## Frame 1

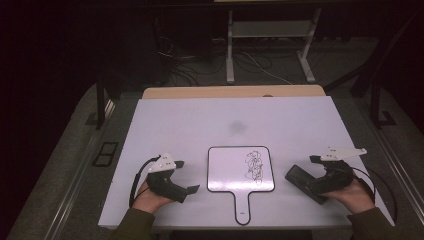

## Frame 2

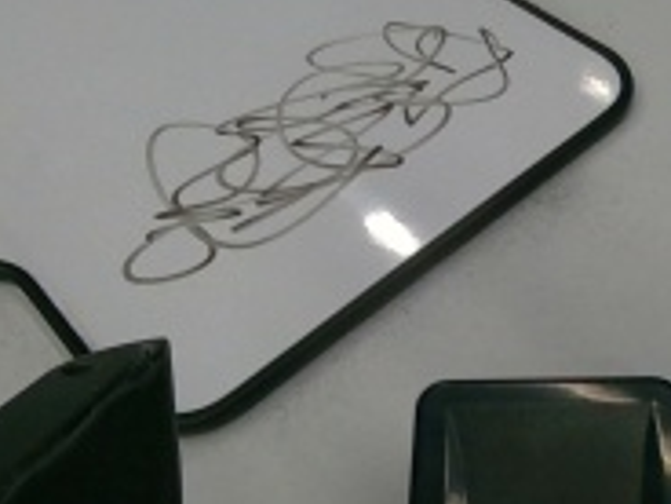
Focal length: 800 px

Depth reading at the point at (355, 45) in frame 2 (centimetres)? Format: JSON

{"result_cm": 24.4}

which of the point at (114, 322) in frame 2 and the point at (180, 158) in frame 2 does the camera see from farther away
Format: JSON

{"result": "point at (180, 158) in frame 2"}

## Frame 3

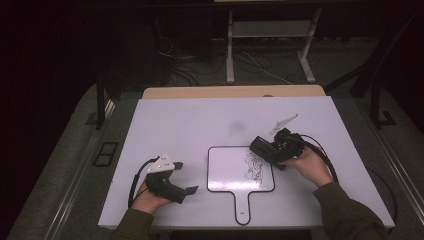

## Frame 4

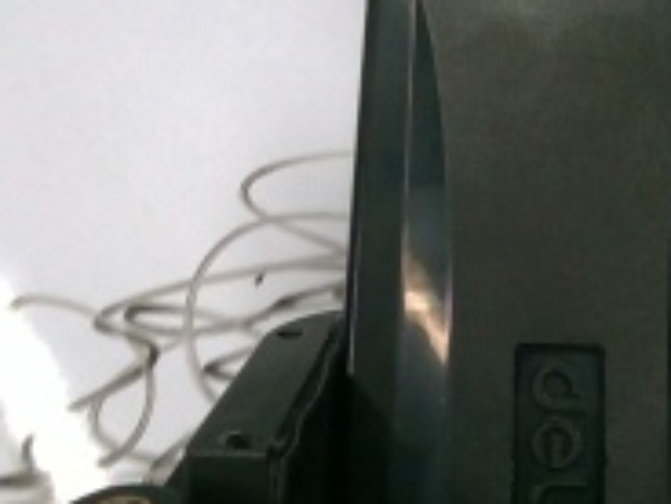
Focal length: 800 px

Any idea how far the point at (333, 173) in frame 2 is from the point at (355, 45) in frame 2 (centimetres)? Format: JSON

{"result_cm": 5.2}

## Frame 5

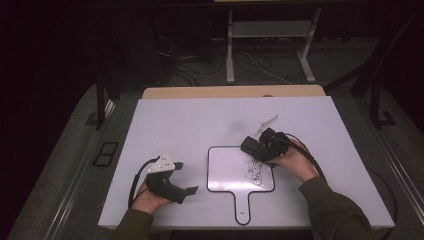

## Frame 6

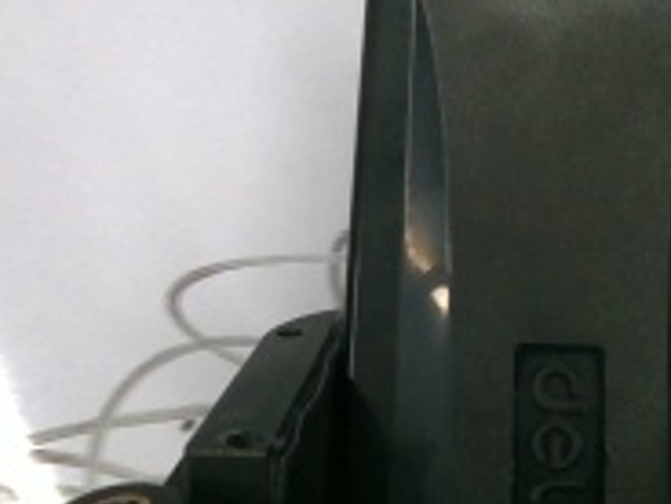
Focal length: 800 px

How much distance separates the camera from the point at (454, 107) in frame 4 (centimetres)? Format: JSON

{"result_cm": 8.0}

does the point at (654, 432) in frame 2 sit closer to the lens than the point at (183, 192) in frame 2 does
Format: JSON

{"result": true}

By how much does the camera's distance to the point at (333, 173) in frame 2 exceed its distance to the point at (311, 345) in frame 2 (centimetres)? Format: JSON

{"result_cm": 3.2}

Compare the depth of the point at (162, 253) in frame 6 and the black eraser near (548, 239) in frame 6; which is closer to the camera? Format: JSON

{"result": "black eraser near (548, 239) in frame 6"}

